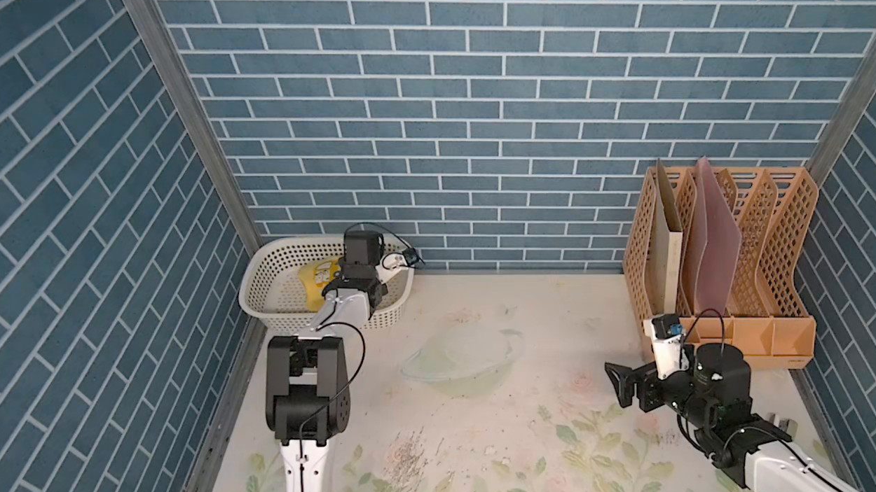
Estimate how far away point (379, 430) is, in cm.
97.7
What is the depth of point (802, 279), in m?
1.117
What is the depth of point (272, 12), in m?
0.829
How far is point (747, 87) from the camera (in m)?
0.929
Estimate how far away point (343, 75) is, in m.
0.906
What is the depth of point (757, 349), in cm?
105.4
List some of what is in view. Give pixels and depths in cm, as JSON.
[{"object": "pink file folder", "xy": [713, 236], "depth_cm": 93.7}]
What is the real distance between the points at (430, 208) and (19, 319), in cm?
71.2
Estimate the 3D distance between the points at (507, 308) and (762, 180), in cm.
59.2
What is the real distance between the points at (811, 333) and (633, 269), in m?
0.379
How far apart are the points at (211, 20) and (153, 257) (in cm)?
39.7
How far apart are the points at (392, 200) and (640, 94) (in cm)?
53.9
